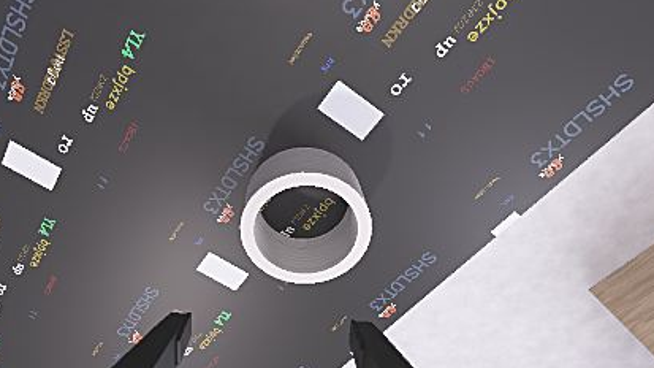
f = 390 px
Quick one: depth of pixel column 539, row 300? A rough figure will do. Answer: 1443 millimeters
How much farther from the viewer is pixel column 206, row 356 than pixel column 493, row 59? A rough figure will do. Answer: 105 millimeters
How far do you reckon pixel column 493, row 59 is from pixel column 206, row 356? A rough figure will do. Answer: 377 millimeters
